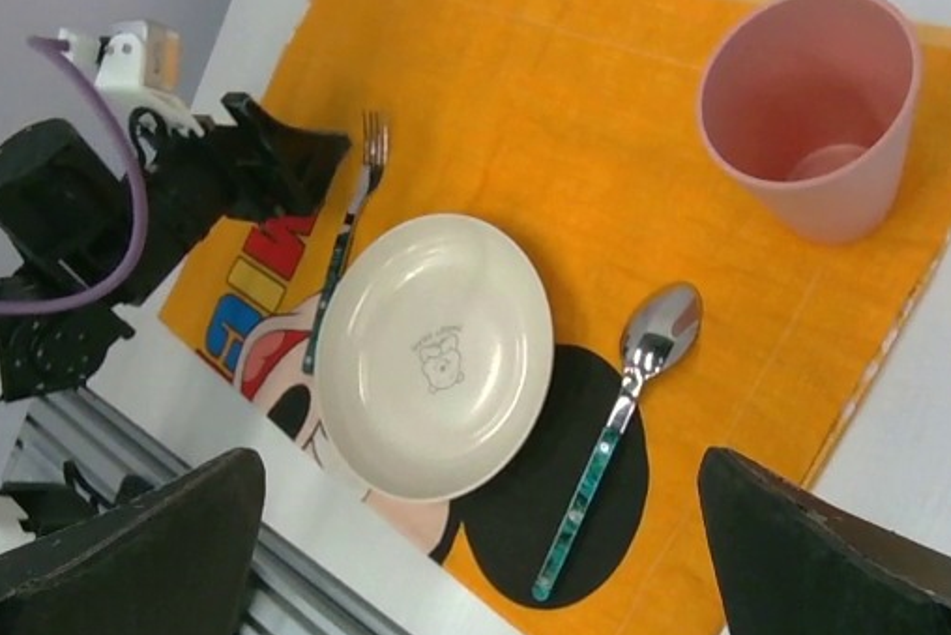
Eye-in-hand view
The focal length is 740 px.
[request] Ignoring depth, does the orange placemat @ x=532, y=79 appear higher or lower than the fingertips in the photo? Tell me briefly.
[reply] The orange placemat @ x=532, y=79 is higher in the photo.
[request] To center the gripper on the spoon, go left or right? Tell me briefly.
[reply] Going by the photo, right.
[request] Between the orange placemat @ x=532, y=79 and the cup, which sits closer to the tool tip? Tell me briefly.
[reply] the cup
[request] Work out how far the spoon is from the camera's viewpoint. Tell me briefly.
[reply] The camera is 43.9 centimetres from the spoon.
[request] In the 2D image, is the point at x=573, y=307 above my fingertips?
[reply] Yes.
